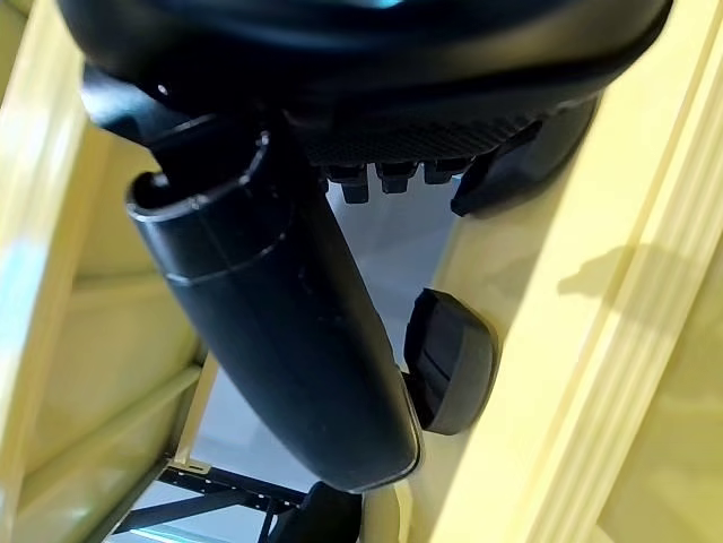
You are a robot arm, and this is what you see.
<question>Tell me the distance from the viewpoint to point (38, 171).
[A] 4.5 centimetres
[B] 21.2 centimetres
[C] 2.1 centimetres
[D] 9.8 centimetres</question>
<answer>B</answer>
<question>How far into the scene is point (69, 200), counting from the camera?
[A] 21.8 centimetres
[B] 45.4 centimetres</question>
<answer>A</answer>
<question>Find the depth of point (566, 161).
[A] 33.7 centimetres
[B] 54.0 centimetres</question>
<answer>A</answer>
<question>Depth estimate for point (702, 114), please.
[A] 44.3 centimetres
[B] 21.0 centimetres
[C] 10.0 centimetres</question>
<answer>B</answer>
